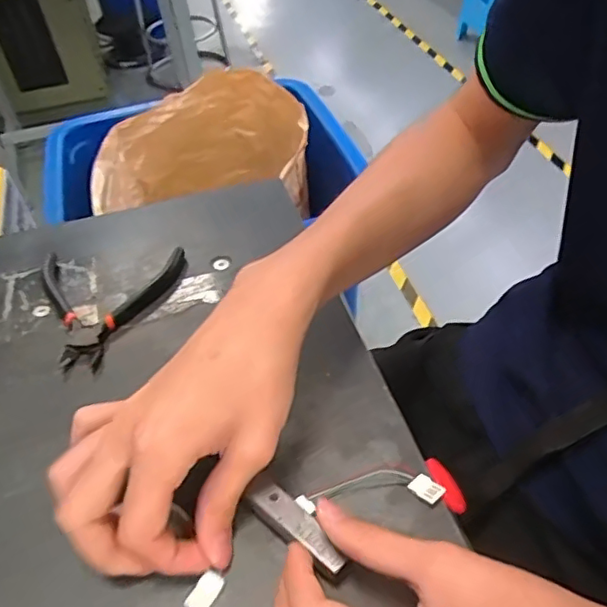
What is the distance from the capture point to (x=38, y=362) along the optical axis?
15.44 inches

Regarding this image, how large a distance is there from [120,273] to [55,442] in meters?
0.153

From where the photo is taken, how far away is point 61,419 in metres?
0.355

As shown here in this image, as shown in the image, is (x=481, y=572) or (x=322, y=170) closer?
(x=481, y=572)

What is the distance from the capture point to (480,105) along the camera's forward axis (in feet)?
1.304

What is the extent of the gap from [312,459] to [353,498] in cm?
3.3

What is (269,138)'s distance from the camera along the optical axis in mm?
1093

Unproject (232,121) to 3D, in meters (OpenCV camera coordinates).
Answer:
(-0.126, -0.326, 1.057)

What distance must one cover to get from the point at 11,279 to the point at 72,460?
228mm

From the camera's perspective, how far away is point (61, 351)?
0.393 meters

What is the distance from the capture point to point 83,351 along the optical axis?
1.282ft

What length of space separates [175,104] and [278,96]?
0.170 metres

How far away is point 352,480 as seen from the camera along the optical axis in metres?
0.315

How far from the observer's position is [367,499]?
306 mm

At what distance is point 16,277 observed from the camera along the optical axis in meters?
0.457

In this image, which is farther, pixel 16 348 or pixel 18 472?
pixel 16 348

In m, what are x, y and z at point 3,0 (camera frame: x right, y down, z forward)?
(-1.063, -1.076, 2.149)

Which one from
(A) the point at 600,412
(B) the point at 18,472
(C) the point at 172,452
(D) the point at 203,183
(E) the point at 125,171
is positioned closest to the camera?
(C) the point at 172,452

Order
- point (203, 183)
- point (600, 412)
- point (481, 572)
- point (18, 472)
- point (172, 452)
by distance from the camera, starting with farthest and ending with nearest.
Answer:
point (203, 183) → point (600, 412) → point (18, 472) → point (172, 452) → point (481, 572)

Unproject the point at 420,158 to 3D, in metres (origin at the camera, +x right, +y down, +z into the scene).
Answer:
(0.079, -0.098, 0.390)

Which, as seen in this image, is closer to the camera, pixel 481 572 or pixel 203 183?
pixel 481 572

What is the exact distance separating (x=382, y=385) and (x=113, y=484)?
0.552ft

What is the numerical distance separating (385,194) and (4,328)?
279 mm
